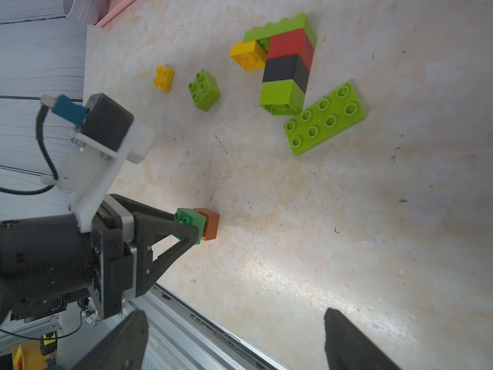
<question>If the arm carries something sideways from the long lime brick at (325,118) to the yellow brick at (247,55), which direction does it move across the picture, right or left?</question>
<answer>Left</answer>
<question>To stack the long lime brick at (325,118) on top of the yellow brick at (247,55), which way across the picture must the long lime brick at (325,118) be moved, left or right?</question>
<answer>Left</answer>
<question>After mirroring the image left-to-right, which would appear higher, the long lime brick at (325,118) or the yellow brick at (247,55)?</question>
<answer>The yellow brick</answer>
